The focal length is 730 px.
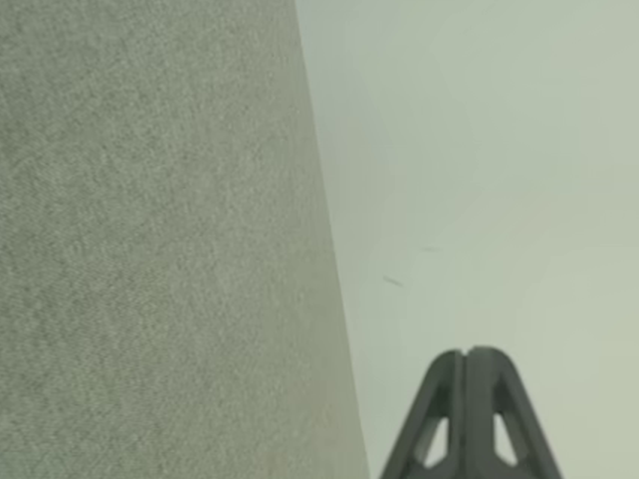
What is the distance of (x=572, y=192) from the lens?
406mm

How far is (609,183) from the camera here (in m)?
0.40

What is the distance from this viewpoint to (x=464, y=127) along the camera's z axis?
1.391 feet

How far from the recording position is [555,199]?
1.346 feet

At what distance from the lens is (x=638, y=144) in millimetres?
390

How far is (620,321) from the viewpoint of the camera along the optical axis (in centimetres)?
41.3
